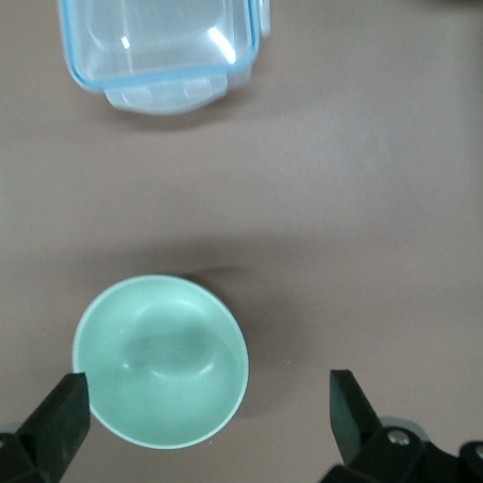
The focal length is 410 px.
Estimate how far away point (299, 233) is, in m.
0.339
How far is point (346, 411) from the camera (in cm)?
12.4
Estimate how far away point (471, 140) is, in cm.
32.0
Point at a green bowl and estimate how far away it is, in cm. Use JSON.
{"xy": [160, 347], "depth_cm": 35.1}
